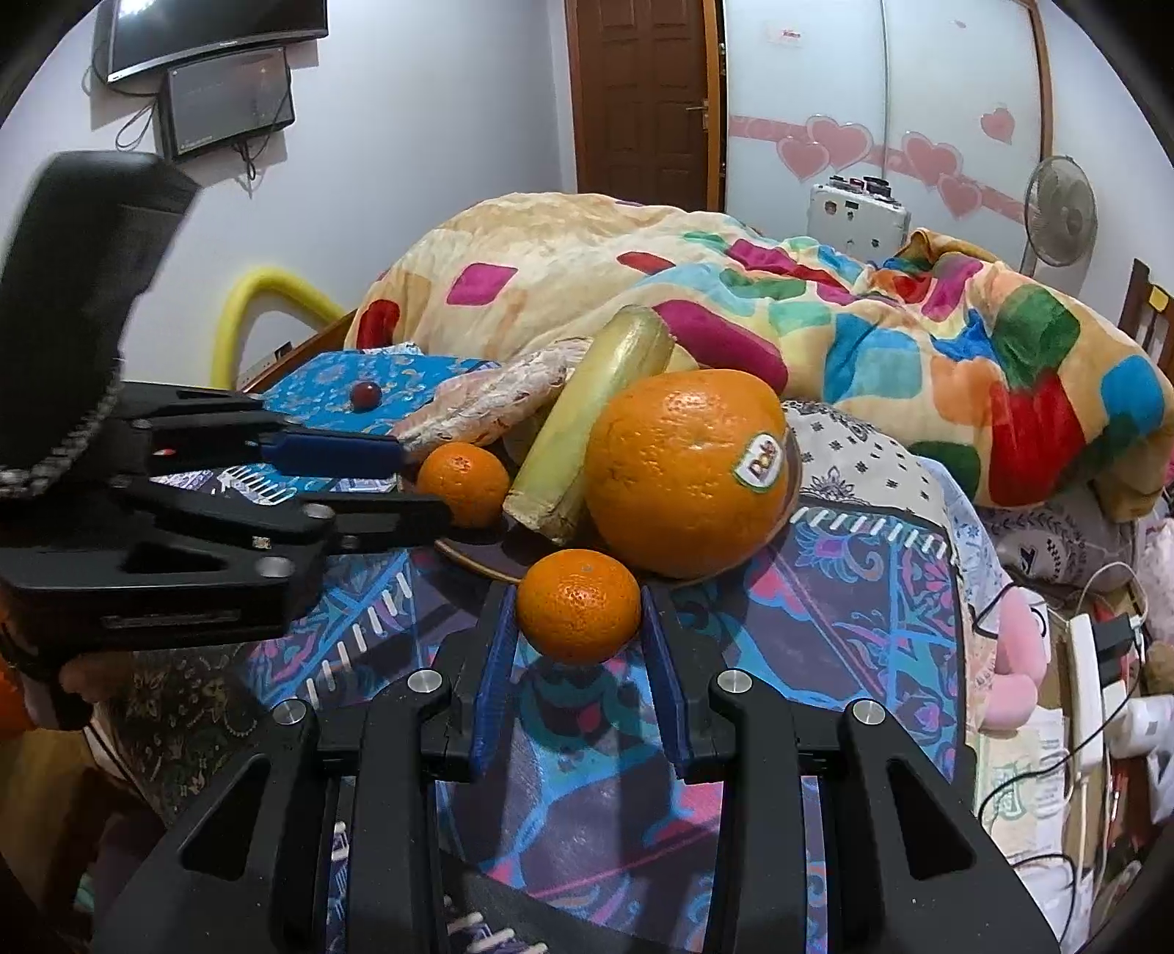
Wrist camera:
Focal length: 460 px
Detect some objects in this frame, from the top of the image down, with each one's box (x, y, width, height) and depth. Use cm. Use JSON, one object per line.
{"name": "large orange fruit", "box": [584, 369, 208, 210], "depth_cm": 12.0}
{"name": "brown plate", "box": [436, 428, 366, 155], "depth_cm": 17.0}

